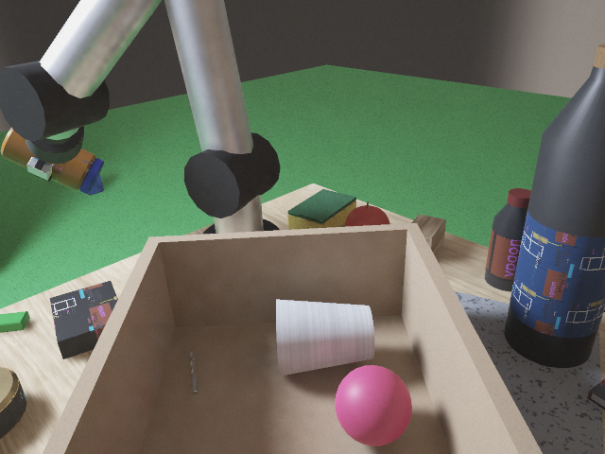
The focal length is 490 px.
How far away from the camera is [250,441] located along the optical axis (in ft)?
1.450

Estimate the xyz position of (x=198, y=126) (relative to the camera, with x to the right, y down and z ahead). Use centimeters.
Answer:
(-13.5, -13.1, 63.7)

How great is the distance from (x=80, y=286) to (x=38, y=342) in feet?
0.385

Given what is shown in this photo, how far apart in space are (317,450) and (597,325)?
0.310 meters

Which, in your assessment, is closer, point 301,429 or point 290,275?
point 301,429

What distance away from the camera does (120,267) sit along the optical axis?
724 mm

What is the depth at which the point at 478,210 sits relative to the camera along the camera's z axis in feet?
8.135

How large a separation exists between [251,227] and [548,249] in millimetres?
381

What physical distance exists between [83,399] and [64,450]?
0.135 feet

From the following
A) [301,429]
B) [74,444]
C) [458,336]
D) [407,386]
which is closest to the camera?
[74,444]

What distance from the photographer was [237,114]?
630mm

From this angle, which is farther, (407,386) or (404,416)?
(407,386)

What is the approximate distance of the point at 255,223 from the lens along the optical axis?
0.696m

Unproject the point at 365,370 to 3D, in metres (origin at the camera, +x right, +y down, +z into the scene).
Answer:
(0.055, 0.124, 0.426)

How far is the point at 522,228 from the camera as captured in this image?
23.38 inches

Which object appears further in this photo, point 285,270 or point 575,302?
point 285,270

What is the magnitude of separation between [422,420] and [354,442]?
0.225 feet

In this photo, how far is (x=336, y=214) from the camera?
0.789 meters

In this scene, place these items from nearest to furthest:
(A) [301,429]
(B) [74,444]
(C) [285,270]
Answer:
(B) [74,444], (A) [301,429], (C) [285,270]

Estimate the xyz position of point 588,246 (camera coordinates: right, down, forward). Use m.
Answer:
(0.259, 0.018, 0.445)

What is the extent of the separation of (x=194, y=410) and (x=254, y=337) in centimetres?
11.7

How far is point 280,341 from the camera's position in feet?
1.542

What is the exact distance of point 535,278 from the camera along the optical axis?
487mm
